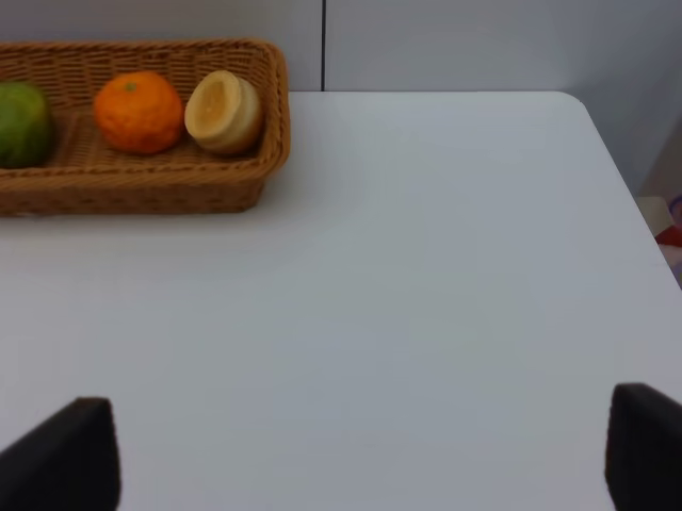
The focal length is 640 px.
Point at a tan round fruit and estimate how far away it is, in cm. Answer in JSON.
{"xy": [224, 110], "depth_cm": 54.8}
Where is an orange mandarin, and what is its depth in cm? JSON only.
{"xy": [140, 110], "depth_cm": 54.7}
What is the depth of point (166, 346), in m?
0.46
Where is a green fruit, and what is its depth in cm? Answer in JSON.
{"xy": [21, 124], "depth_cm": 52.7}
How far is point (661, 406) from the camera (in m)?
0.10
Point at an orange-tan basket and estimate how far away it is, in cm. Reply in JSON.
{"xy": [140, 190], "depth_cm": 51.1}
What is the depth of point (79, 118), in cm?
61.7
